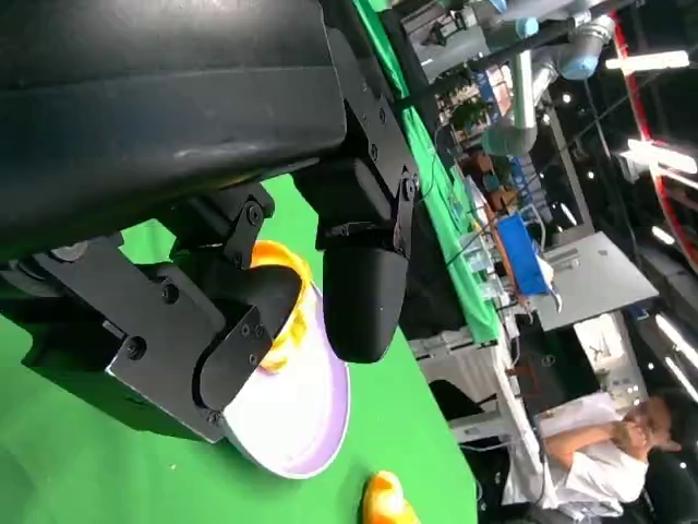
- Camera-to-point [680, 253] range? A rough figure will do.
- 540 centimetres
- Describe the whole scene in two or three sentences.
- A black robotic gripper reaches over a bright green surface holding a round, pale plate and some orange-yellow objects. The view is tilted sideways, and the background shows a cluttered indoor workspace with ceiling lights, large pipes and another green-covered table. A person in a white top is at the lower right with a hand near their face.
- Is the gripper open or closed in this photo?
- It is open
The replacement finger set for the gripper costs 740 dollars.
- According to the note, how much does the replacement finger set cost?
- The replacement finger set costs 740 dollars.
- Would you say point [340, 362] or the plate located at [300, 419] is farther from the camera?
- point [340, 362]
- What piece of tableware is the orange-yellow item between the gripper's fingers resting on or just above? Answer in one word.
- Plate
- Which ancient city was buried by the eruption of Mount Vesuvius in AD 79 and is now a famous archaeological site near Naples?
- Pompeii
